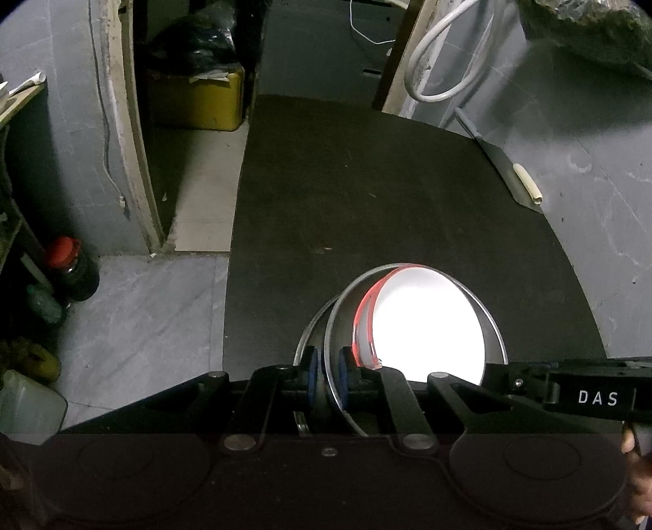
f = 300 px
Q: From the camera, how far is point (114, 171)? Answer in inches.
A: 27.9
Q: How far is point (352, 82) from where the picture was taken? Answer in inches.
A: 38.0
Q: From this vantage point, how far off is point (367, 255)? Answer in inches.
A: 11.1
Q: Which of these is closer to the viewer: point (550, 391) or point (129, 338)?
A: point (550, 391)
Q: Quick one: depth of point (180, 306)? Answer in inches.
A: 38.9
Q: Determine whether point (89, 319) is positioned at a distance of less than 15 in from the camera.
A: No.
